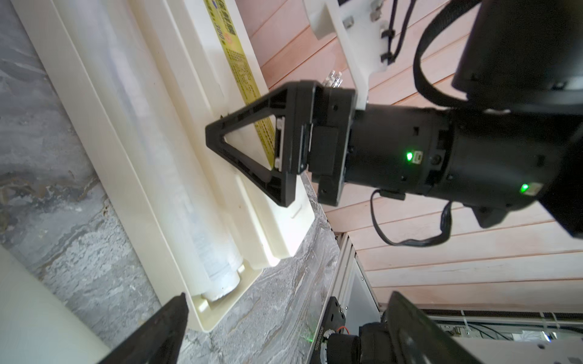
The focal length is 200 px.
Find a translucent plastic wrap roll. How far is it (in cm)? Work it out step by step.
Location: (100, 23)
Opposite edges: (127, 153), (181, 128)
Size in the image = √((181 − 127)² + (153 − 128)²) = 60 px
Real size ≈ 4.5 cm
Distance from the camera = focal length × real size ÷ size in the image = 200 × 4.5 ÷ 60 = 15.0 cm
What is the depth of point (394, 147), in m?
0.121
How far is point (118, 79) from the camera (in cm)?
15.0
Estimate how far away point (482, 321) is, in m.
0.536
